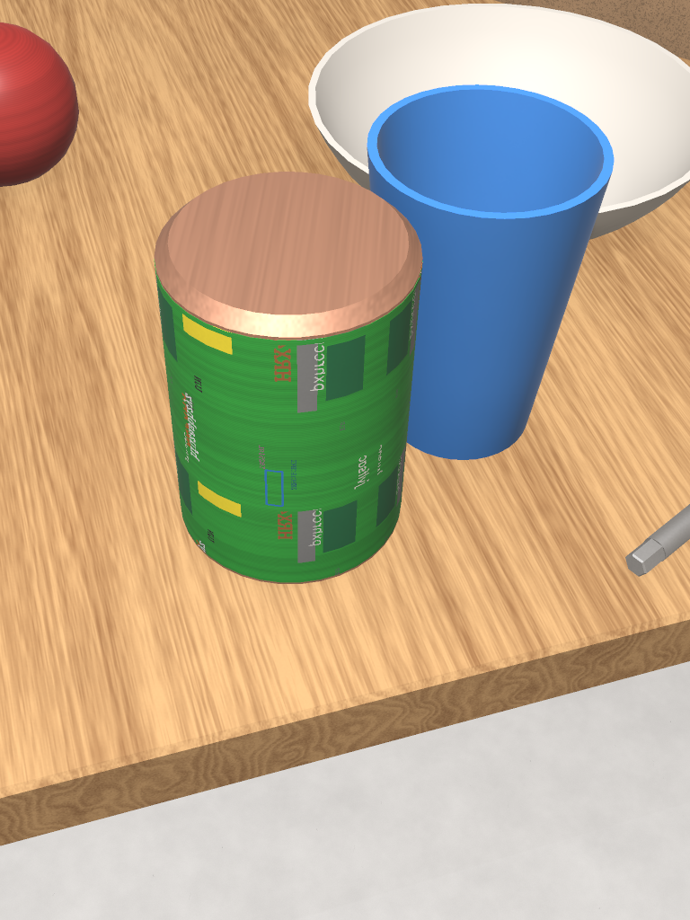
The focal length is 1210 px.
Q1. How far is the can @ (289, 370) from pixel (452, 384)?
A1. about 0.094 m

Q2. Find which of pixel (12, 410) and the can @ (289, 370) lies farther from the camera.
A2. pixel (12, 410)

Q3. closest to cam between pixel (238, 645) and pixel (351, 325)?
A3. pixel (351, 325)

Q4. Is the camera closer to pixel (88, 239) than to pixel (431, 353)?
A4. no

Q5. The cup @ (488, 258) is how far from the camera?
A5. about 0.353 m

